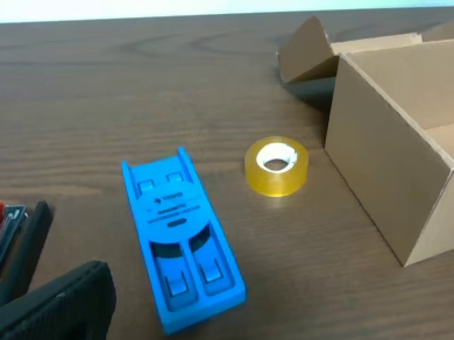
Q1. When the blue magnetic whiteboard duster at pixel (197, 284) is moved to the yellow tape roll at pixel (272, 183), does it go right or left in the photo?
A1. right

Q2. The blue magnetic whiteboard duster at pixel (197, 284) doesn't move. Which direction in the frame, up or down, does the yellow tape roll at pixel (272, 183) have to travel to reach it?
A2. down

Q3. Would the gripper's fingertips be past the yellow tape roll at pixel (272, 183) after a 500 millimeters push forward? (Y/N)
A3. Y.

